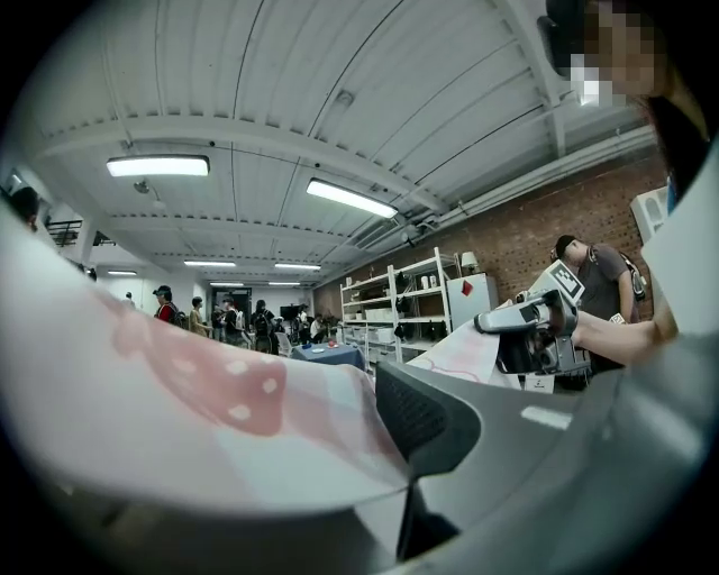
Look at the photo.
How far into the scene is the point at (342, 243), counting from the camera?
3.63 m
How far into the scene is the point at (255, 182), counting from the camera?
1.75 m
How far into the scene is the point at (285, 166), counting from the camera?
1.63 m
